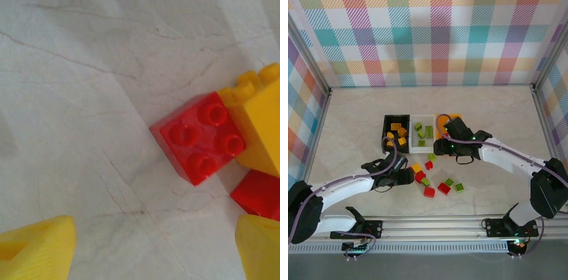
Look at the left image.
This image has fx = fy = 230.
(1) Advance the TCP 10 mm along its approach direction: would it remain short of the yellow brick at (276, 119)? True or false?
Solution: True
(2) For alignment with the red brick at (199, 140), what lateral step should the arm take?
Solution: Probably 1.9 cm right.
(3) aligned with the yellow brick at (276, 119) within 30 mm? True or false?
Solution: False
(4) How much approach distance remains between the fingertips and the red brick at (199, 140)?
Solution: Around 2.2 cm to go.
